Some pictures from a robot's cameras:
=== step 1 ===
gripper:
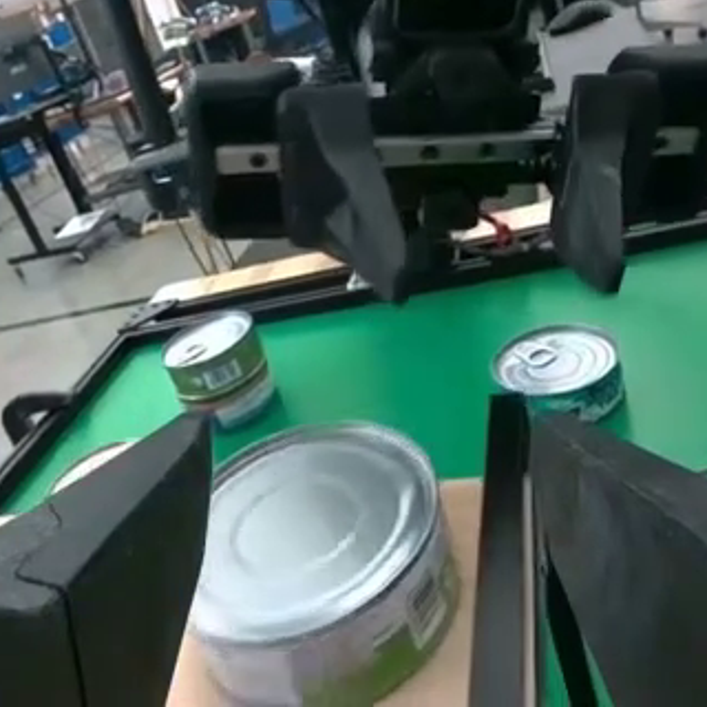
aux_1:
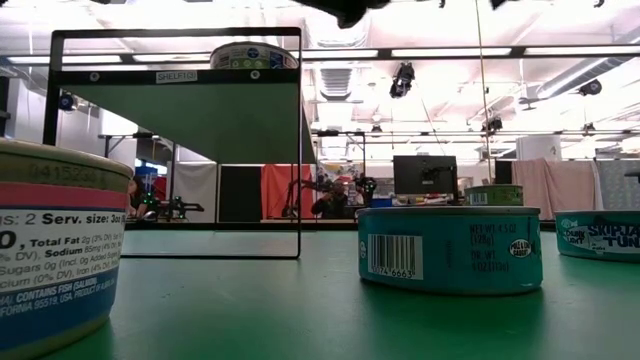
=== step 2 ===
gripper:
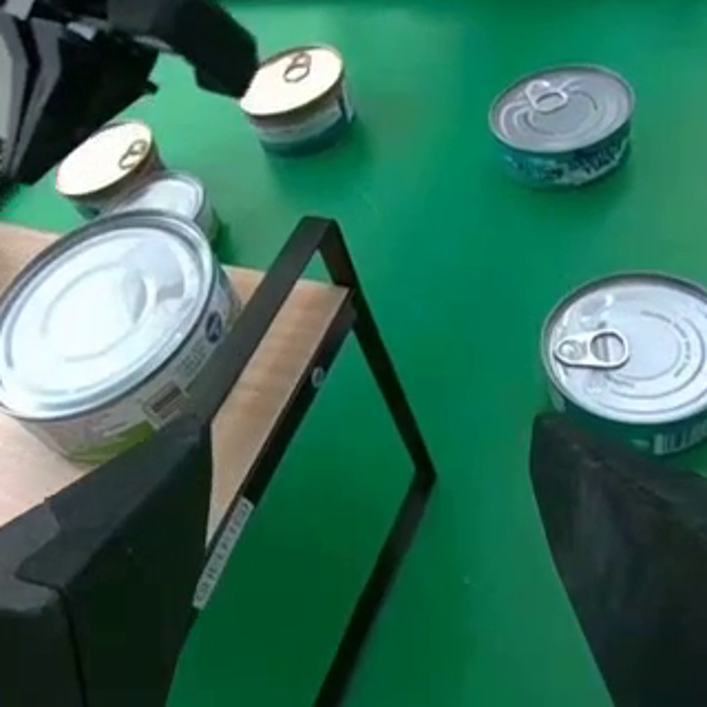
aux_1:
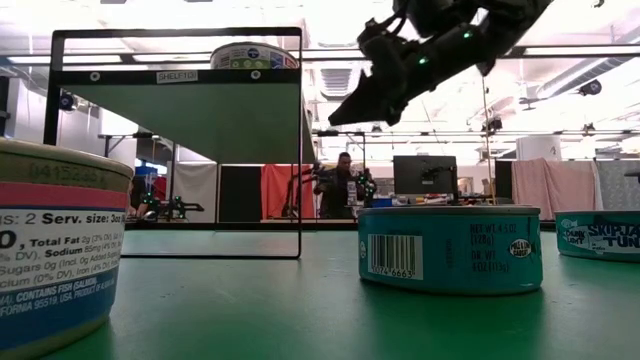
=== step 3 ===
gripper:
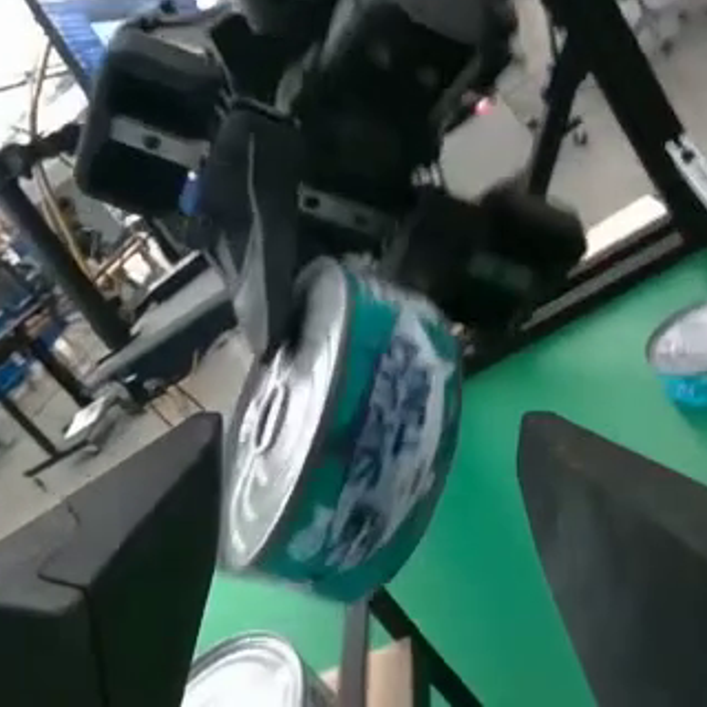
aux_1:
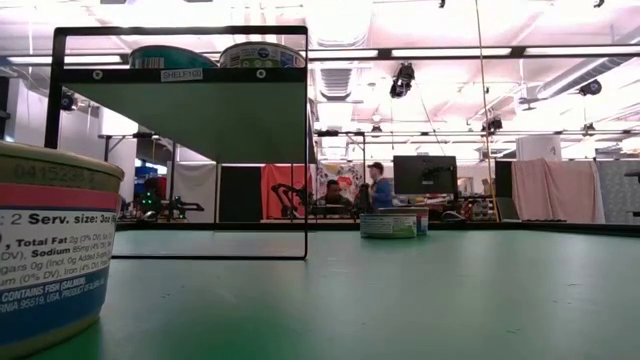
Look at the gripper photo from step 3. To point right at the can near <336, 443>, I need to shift 4 millimeters to the left and 22 millimeters down.
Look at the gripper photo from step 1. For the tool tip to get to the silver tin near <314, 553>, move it 9 millimeters to the left, 69 millimeters down and 61 millimeters forward.
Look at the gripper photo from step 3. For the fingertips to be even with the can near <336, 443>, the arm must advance 38 millimeters.
